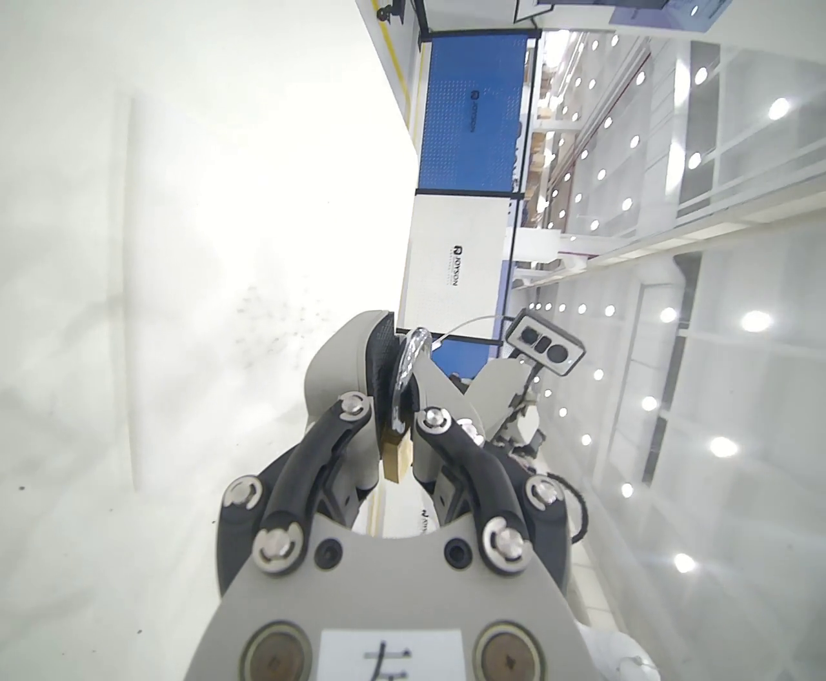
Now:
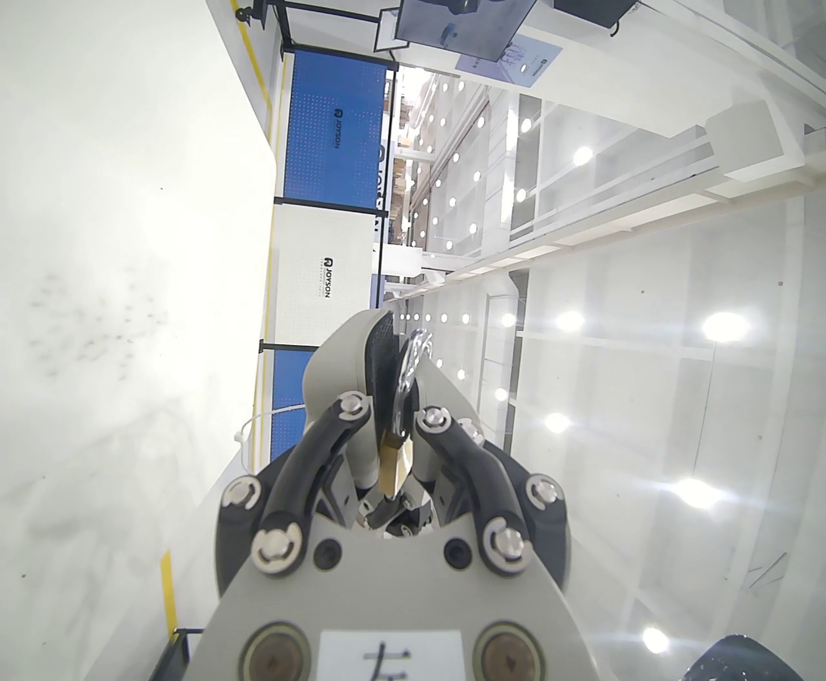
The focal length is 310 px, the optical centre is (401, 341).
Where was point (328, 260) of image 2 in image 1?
[457, 248]
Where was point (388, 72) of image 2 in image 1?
[529, 41]
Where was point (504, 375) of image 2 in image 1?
[657, 381]
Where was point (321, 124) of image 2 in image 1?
[456, 108]
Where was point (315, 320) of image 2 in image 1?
[442, 308]
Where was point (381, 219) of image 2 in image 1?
[515, 202]
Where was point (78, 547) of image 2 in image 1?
hidden
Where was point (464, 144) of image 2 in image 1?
[618, 106]
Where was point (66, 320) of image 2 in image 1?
[260, 322]
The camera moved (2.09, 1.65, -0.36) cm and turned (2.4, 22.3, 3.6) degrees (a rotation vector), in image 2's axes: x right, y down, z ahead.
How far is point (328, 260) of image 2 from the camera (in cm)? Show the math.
Match in image 1: (457, 248)
Lens distortion: small
Corrected for the turn = (457, 248) rotated by (-2.4, -22.3, -3.6) degrees = (329, 262)
Shift in y = 262 - 260 = 2 px, too small to triangulate
Estimated depth ~ 304.7 cm
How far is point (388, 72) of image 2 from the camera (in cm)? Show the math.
Match in image 1: (529, 41)
Lens distortion: too large to triangulate
Estimated depth ~ 292.7 cm
